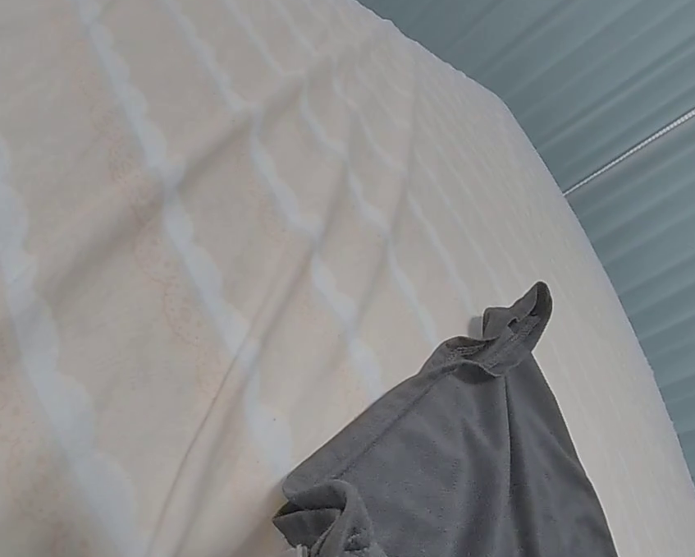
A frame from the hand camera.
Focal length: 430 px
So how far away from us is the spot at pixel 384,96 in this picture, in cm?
44.8 centimetres
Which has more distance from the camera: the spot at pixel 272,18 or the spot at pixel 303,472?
the spot at pixel 272,18
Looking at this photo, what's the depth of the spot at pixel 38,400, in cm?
10.7 centimetres
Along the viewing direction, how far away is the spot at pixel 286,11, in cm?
39.8 centimetres
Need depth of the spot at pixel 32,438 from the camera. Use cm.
10.0 centimetres
